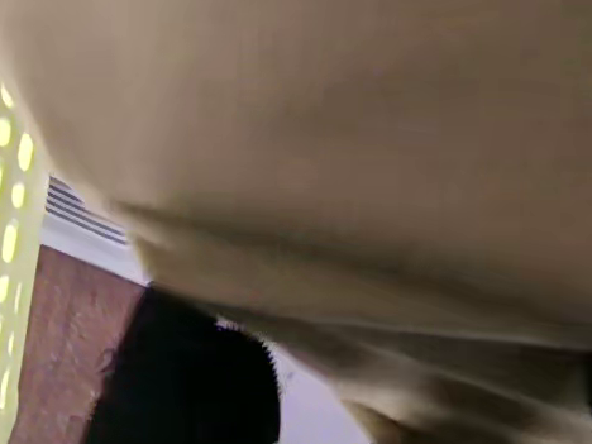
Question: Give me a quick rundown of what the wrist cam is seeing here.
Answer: A blurry tan fabric hangs very close to the lens and covers most of the view. Behind it on the left are a yellow piece with oval holes, a reddish-brown surface and a pale strip with dark slats. A black shape with a ridged edge sits at the bottom.

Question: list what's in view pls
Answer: Tan fabric, yellow perforated piece, black ridged-edged shape, reddish-brown surface, pale slatted strip

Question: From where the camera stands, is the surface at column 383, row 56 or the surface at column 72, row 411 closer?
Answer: surface at column 383, row 56

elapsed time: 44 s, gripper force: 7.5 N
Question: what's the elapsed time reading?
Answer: 44 s

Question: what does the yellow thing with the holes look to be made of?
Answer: Plastic, by the look of it

